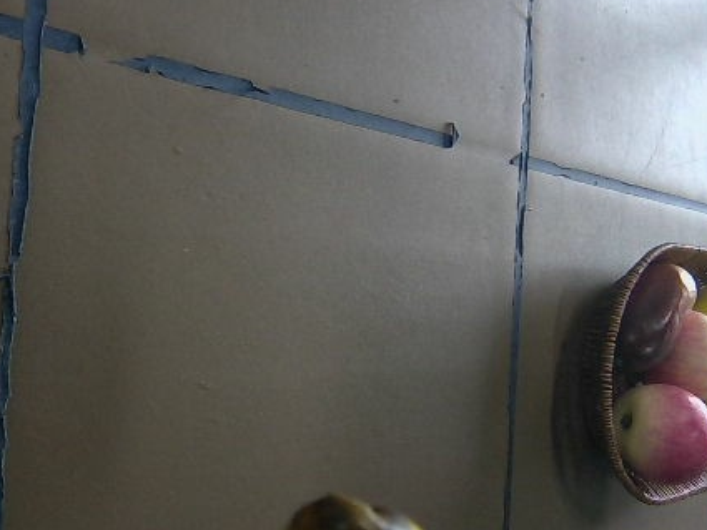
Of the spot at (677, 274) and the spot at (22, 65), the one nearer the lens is the spot at (22, 65).
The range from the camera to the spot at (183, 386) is 401 millimetres.
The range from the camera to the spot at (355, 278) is 487 millimetres.
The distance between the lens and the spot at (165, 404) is 394 millimetres.
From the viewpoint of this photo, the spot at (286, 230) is 448 millimetres away.
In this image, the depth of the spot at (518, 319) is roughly 614 millimetres.
